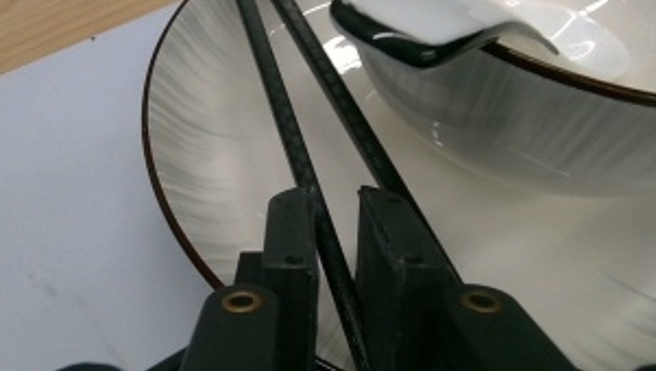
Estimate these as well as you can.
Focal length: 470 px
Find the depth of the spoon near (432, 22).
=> Approximately 0.061 m.
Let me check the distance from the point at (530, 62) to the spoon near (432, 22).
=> It's about 0.029 m.
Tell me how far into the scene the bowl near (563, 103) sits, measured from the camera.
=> About 0.084 m.
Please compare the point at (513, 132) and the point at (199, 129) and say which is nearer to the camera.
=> The nearer one is the point at (513, 132).
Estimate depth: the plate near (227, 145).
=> 0.146 m from the camera.
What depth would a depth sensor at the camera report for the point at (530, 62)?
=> Depth: 0.082 m.
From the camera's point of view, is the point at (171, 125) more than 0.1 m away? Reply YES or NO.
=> YES
